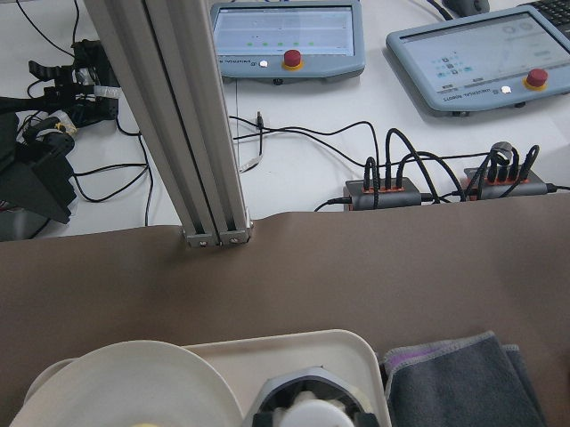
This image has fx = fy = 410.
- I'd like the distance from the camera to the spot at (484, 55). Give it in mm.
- Its depth is about 716 mm.
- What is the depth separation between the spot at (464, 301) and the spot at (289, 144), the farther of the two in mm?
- Roughly 256 mm farther from the camera.
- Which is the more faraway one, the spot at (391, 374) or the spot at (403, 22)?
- The spot at (403, 22), by depth.
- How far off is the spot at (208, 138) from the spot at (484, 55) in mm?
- It comes to 609 mm.
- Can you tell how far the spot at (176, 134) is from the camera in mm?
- I'd estimate 304 mm.
